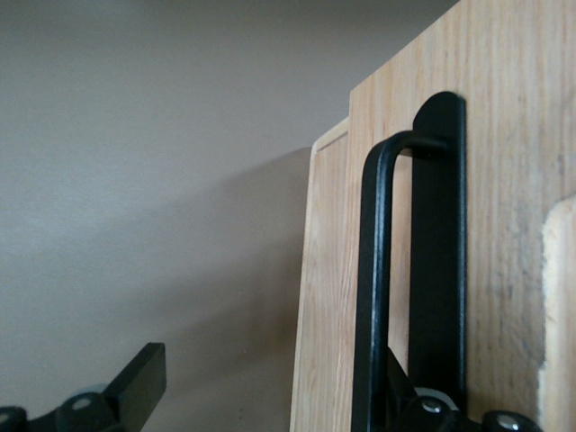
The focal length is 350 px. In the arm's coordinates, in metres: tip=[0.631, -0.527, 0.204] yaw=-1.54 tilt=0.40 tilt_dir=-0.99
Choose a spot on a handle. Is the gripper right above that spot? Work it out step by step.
Handle: at (373, 298)
Going straight down, the gripper lands at: (208, 280)
Gap right in the image ≈ 0.026 m
Gap up in the image ≈ 0.022 m, ignoring height (the point only appears below the landing spot because of the viewpoint)
Image right, in the arm's axes = (cos(yaw), sin(yaw)) = (cos(-1.54), sin(-1.54)) = (0.031, -1.000)
Image up, in the arm's axes = (-sin(yaw), cos(yaw)) = (1.000, 0.031)
Move = gap right × image right + gap up × image up = 0.026 × (0.031, -1.000) + 0.022 × (1.000, 0.031) = (0.023, -0.025) m
Goal = tip + move = (0.631, -0.527) + (0.023, -0.025) = (0.654, -0.552) m
Length of the move = √(0.023² + (-0.025)²) = 0.034 m
Lined up (within 0.02 m)? 0.034 ≥ 0.02, so no
